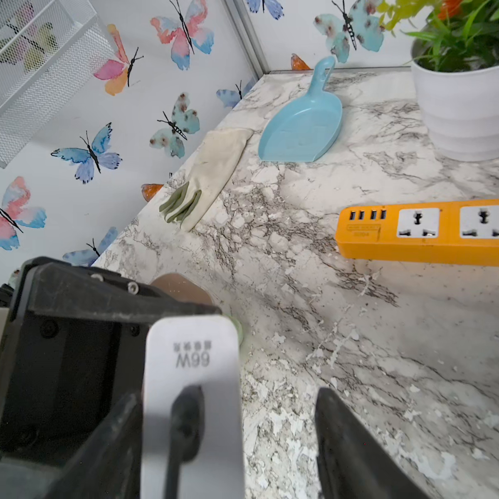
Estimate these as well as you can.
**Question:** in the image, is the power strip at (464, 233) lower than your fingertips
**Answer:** no

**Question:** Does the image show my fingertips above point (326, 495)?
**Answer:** yes

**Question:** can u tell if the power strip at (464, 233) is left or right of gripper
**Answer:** right

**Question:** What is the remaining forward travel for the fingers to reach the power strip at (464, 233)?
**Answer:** 0.172 meters

